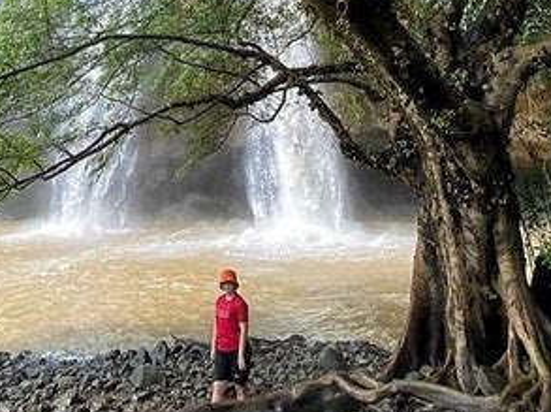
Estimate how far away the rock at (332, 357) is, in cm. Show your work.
Edge pixels: (332, 344), (332, 371)
True size ~ 24.0 cm
Size in pixels = 371 - 344 = 27 px
Focal length ~ 720 px
Depth = focal length * true size / size in pixels = 720 * 24.0 / 27 = 640.0 cm
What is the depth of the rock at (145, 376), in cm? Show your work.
Edge pixels: (130, 377), (164, 377)
True size ~ 30.5 cm
Size in pixels = 164 - 130 = 34 px
Depth = focal length * true size / size in pixels = 720 * 30.5 / 34 = 645.9 cm
